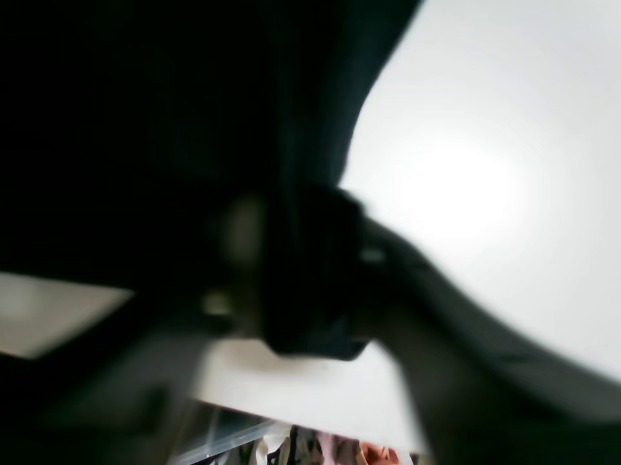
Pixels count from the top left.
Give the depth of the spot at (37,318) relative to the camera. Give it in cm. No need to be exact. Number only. 11
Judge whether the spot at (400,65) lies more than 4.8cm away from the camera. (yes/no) Yes.
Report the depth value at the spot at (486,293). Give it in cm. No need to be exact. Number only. 13
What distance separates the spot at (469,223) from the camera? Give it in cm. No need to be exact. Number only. 12
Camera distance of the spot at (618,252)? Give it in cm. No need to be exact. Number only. 13
